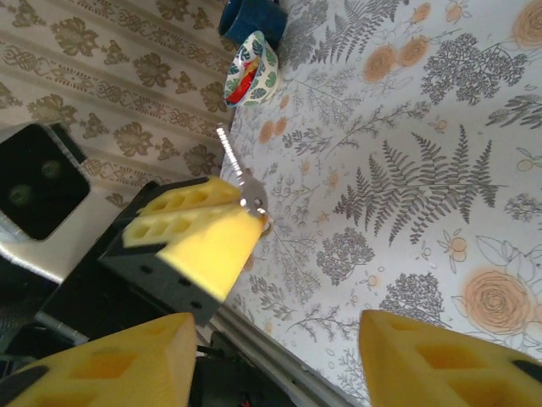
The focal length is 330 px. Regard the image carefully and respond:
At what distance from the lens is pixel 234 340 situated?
1.512 feet

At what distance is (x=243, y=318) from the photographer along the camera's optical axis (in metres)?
0.46

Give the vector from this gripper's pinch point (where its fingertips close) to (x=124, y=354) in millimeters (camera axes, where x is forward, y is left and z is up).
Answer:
(-23, 33, 3)

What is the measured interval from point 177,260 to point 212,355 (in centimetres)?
35.6

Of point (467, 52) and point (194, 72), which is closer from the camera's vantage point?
point (467, 52)

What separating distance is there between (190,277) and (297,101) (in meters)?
0.38

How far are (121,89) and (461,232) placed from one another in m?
0.61

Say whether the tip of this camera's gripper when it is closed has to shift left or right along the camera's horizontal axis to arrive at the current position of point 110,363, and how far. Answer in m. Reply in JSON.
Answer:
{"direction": "left", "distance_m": 0.036}

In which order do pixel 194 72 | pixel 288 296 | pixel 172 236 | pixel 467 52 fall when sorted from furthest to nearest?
pixel 194 72 → pixel 288 296 → pixel 467 52 → pixel 172 236

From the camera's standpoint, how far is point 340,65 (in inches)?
15.78

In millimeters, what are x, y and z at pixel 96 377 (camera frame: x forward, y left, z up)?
(70, 38, -37)

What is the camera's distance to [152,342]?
73 mm

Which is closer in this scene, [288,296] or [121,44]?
[288,296]

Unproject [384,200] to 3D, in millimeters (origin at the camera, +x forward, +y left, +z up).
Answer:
(301, -101, 3)

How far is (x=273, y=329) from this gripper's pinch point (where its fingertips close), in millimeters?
322

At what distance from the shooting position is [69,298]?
142 millimetres

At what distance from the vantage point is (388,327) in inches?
3.07

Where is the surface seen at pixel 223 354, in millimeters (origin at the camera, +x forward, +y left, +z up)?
(453, 69, -208)

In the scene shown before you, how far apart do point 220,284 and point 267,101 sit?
0.46 metres

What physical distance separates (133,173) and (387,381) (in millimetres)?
641

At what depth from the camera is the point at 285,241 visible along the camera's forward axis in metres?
0.41

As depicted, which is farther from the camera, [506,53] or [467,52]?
[467,52]

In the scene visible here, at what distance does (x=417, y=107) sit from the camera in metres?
0.29

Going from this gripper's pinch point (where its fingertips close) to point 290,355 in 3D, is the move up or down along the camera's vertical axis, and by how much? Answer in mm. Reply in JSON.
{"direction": "down", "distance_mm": 131}

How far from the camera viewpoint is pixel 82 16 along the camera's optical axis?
1.887 feet

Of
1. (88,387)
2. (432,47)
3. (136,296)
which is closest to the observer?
(88,387)

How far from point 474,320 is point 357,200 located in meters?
0.15
